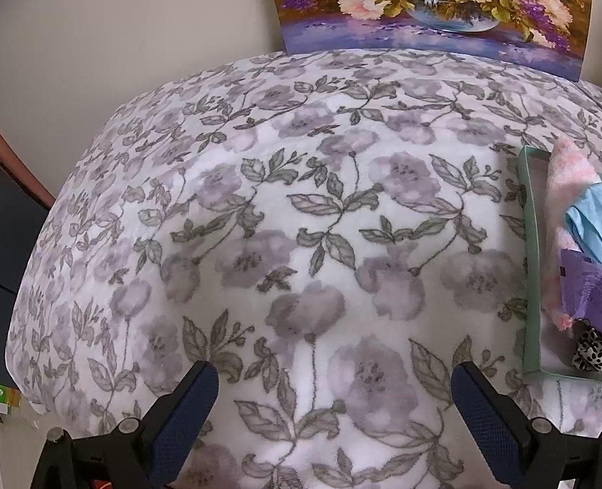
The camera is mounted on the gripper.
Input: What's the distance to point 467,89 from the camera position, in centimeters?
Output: Point 467,89 sits about 33.1 cm away.
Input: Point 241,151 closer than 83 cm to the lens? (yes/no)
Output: yes
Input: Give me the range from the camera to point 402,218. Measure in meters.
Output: I'd say 0.256 m.
